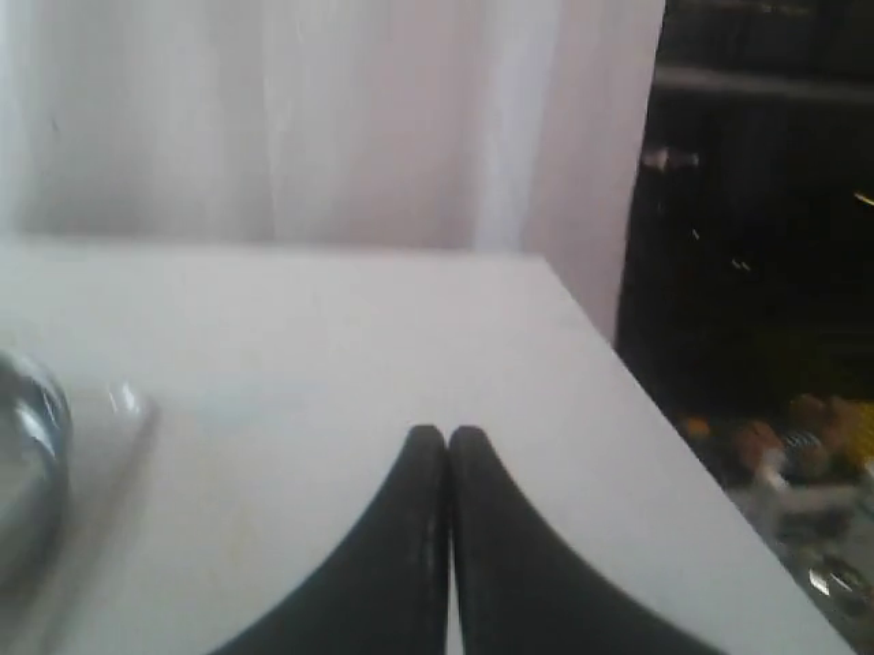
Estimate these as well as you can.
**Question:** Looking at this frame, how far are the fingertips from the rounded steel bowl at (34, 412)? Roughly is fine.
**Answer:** approximately 37cm

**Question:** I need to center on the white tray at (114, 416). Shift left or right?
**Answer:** left

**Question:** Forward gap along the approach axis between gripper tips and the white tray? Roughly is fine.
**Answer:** approximately 30cm

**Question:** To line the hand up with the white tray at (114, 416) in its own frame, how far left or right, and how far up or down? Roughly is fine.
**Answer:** 21cm to the left; 16cm down

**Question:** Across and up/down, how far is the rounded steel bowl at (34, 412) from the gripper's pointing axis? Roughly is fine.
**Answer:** 23cm to the left; 13cm down

